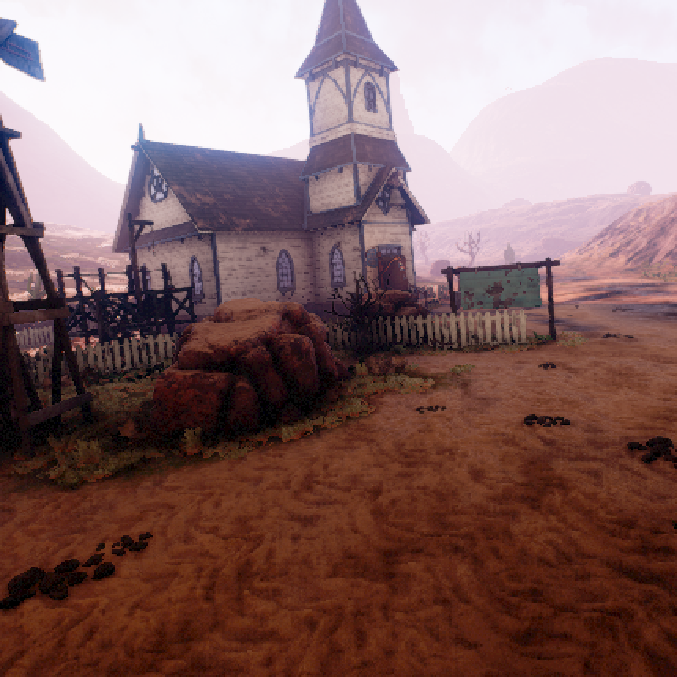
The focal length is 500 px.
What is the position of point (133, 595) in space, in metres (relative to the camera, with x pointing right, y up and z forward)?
(-1.63, -2.05, 4.36)

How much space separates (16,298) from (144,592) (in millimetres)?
37971

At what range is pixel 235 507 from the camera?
18.8ft

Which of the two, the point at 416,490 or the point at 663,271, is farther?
the point at 663,271

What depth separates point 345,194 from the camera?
25.9 meters

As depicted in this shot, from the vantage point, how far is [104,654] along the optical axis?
3731mm

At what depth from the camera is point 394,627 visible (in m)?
3.56

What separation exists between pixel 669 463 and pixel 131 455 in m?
7.04

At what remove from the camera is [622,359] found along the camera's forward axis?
35.2 feet

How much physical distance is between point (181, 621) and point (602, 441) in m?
5.19

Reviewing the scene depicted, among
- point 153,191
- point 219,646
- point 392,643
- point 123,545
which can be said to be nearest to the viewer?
point 392,643

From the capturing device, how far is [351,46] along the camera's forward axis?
81.8 ft

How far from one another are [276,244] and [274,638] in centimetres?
2438

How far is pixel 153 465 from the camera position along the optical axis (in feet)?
24.5

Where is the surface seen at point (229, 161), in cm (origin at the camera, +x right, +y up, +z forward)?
(-628, 1040, 2940)

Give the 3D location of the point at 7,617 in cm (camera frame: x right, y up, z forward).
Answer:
(-255, -215, 431)

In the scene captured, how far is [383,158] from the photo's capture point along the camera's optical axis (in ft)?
86.1

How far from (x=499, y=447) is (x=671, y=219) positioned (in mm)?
58926

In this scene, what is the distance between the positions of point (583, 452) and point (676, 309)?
15786mm

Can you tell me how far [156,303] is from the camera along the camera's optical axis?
2067cm

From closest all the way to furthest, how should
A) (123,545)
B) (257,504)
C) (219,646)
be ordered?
(219,646), (123,545), (257,504)

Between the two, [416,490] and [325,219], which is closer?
[416,490]
